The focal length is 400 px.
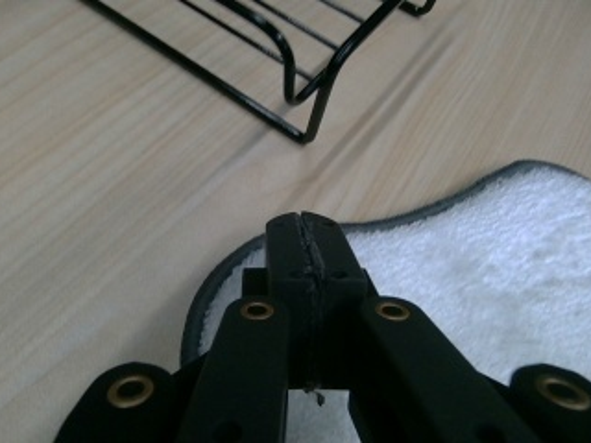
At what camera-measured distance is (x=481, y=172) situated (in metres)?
0.168

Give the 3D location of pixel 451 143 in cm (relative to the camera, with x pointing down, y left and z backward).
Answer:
(-3.3, -6.5, -17.3)

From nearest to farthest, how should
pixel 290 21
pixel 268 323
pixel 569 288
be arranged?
pixel 268 323 → pixel 569 288 → pixel 290 21

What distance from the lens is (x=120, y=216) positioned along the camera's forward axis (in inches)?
5.23

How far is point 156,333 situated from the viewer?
118mm

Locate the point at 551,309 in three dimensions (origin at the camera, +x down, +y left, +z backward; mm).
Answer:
(26, -74, -122)

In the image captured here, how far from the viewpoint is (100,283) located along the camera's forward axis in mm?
122

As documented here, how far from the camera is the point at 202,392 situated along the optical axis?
5.2 centimetres

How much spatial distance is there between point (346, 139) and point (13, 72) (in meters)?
0.137

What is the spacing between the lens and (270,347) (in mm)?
62

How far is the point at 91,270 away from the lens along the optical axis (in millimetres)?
123

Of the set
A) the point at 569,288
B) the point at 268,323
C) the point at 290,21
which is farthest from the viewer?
the point at 290,21

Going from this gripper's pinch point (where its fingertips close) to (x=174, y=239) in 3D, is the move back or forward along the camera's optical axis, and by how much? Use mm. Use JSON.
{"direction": "forward", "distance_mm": 19}

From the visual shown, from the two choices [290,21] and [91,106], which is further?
[290,21]

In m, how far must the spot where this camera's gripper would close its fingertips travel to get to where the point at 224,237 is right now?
0.034

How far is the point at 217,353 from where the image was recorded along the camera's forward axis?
2.37 inches

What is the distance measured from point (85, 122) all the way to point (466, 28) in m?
0.189

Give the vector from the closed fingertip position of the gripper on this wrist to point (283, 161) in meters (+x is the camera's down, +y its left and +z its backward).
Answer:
(-0.031, 0.005, -0.040)

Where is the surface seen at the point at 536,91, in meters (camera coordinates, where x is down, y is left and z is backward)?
(-0.061, -0.113, -0.197)

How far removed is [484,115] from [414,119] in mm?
34

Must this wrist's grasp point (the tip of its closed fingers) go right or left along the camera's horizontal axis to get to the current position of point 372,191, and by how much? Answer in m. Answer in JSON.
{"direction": "right", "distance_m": 0.028}

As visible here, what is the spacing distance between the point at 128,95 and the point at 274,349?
134mm

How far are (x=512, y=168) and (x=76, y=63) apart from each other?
17.6cm

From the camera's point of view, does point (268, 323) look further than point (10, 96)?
No

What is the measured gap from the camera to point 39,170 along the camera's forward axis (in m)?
0.135

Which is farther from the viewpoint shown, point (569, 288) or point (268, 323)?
point (569, 288)

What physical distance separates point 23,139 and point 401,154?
0.145 metres
